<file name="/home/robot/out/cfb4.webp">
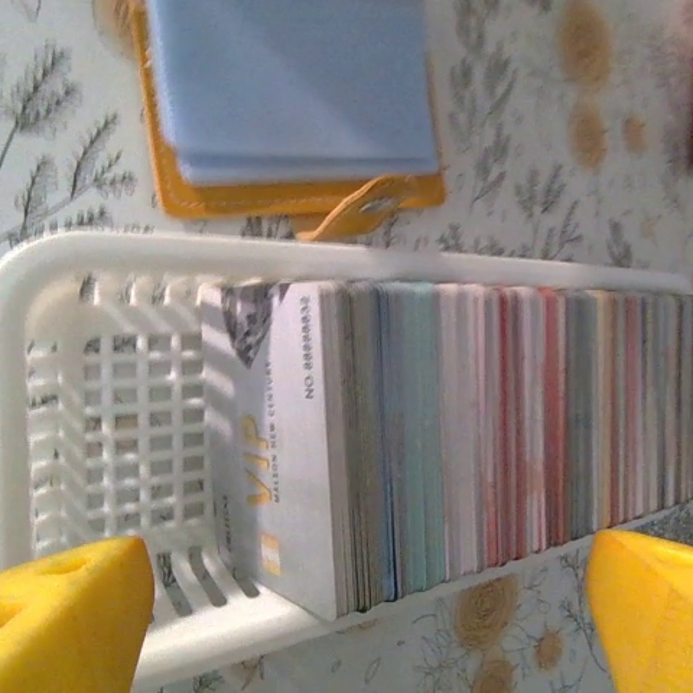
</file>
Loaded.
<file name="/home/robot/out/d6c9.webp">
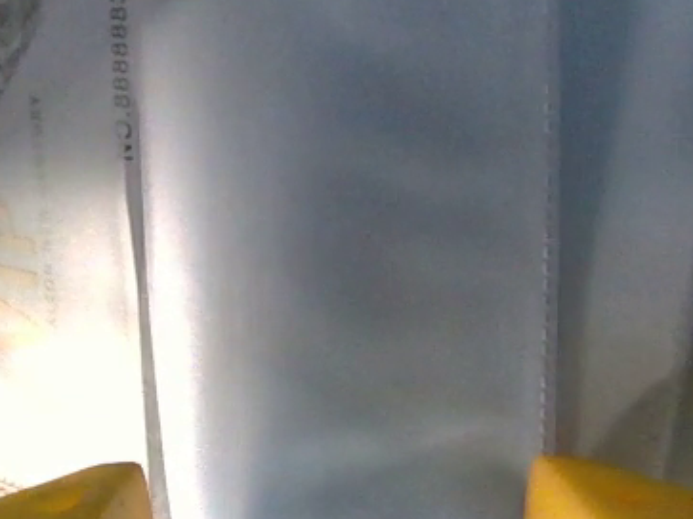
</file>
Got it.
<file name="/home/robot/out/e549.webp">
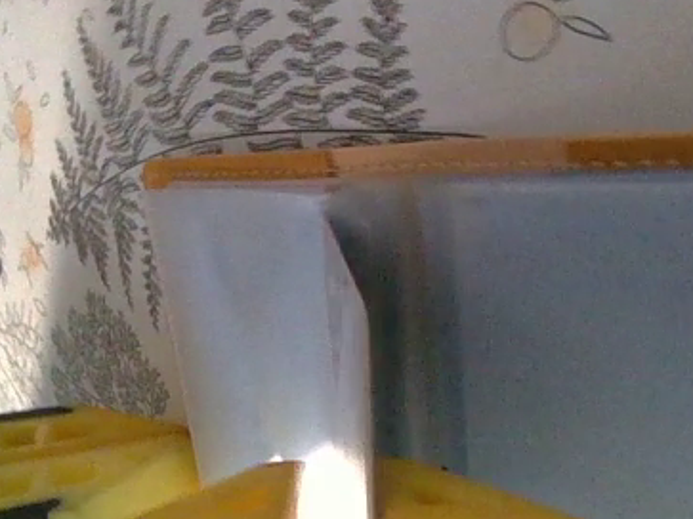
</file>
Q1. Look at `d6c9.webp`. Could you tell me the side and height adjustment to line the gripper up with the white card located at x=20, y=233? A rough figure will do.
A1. 5 cm left and 2 cm up

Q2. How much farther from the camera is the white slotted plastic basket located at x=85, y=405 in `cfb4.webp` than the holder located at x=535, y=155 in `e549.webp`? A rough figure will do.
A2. 6 cm

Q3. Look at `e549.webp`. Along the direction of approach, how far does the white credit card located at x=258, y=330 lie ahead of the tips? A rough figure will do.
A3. 5 cm

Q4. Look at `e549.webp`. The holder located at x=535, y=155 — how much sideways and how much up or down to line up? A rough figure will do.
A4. 3 cm right and 4 cm up

